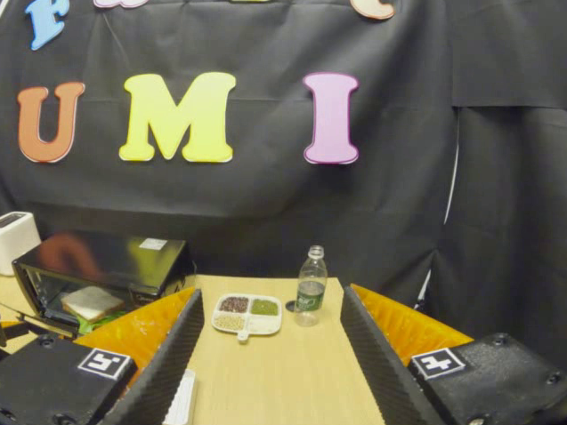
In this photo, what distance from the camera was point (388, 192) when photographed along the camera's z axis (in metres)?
0.826

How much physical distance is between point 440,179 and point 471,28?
0.590 meters

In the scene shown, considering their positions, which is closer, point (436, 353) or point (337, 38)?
point (436, 353)

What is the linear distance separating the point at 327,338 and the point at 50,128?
1056mm

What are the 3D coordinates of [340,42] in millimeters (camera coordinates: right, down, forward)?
(179, -567, 692)

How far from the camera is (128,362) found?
72 millimetres

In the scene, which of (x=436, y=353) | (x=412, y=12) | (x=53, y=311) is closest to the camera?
(x=436, y=353)

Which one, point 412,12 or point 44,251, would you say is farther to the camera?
point 412,12

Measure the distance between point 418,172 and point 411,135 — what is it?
130mm

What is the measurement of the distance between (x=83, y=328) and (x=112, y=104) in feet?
2.255

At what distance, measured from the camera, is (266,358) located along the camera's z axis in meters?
0.509

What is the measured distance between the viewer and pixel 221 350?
0.519 meters

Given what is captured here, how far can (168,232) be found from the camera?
2.610ft

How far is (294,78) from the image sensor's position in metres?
0.717

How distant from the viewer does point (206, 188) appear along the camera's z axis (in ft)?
2.552

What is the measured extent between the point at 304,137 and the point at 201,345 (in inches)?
25.52

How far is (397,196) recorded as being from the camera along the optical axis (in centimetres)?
82.8

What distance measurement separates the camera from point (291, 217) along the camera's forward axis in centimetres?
81.9

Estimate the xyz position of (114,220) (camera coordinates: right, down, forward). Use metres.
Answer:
(-0.511, 0.043, 0.757)

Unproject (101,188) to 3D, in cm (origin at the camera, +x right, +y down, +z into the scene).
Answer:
(-55.1, -6.6, 73.2)

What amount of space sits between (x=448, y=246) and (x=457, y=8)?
93.5 centimetres

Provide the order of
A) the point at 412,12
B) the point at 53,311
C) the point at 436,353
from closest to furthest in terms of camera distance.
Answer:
the point at 436,353, the point at 53,311, the point at 412,12
